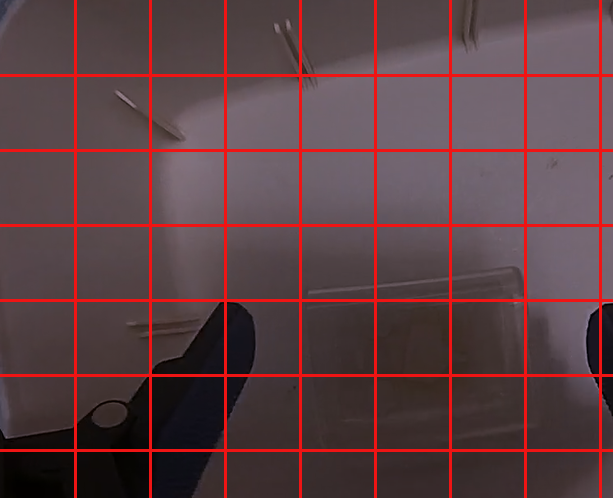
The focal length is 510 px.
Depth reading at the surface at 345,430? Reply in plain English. Estimated at 0.156 metres.
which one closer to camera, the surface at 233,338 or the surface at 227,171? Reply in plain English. Pretty sure it's the surface at 233,338.
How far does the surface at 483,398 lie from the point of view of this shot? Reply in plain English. Depth: 0.147 metres.
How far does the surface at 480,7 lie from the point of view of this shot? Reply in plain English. Depth: 0.139 metres.
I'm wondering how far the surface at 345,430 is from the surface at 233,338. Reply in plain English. Estimated: 0.070 metres.
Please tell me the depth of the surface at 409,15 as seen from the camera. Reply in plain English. Looks like 0.140 metres.
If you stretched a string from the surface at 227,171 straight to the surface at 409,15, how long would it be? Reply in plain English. 0.080 metres
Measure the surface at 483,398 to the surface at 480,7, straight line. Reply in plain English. Approximately 0.125 metres.
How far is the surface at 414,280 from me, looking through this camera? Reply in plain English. Roughly 0.155 metres.
